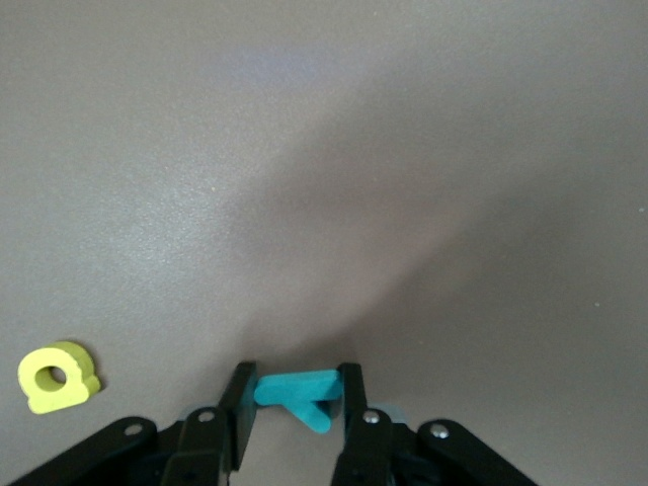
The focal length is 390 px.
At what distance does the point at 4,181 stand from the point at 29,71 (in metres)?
0.04

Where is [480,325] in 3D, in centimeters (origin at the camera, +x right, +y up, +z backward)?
(6.1, -3.2, -15.4)

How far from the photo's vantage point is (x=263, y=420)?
159 mm

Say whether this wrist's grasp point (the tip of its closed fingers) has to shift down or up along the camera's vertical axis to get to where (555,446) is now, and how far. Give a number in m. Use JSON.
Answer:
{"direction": "down", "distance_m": 0.023}

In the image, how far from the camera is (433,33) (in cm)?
14.2

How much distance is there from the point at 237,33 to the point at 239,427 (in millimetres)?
138

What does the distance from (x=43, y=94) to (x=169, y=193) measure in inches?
2.32

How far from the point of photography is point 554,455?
0.525ft

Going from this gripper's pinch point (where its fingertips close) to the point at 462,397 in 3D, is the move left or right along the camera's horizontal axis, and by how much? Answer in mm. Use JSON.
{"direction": "right", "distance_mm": 66}

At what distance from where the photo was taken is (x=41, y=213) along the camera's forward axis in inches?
5.88

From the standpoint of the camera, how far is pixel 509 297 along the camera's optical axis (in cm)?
15.3

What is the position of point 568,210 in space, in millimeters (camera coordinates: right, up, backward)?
(93, 13, -149)

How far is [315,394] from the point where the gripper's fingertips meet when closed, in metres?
0.01

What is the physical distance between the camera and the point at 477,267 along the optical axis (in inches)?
5.97

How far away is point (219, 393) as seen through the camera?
0.16 m

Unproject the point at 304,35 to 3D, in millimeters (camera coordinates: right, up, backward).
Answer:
(-8, 76, -142)

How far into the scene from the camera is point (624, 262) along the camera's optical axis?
0.496 feet

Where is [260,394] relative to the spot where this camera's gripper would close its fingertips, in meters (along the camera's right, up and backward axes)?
(-0.015, 0.002, 0.012)

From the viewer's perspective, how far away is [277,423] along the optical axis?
15.9 cm

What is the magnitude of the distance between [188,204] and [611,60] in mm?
166

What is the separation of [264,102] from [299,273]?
0.07 metres

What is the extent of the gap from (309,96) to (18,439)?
0.18 metres
